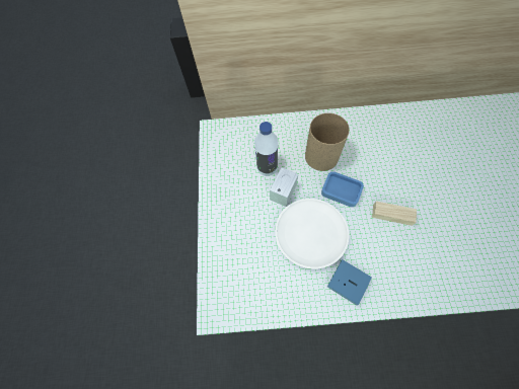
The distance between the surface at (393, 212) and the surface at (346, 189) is 13.3 cm.
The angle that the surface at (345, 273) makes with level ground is 0°.
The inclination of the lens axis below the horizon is 65°.
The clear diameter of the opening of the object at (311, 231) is 17.8 cm.
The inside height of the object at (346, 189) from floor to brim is 1.5 cm.
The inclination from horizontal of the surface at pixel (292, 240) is 0°.
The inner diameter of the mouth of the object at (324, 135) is 9.6 cm.
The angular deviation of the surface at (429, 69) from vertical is 0°.
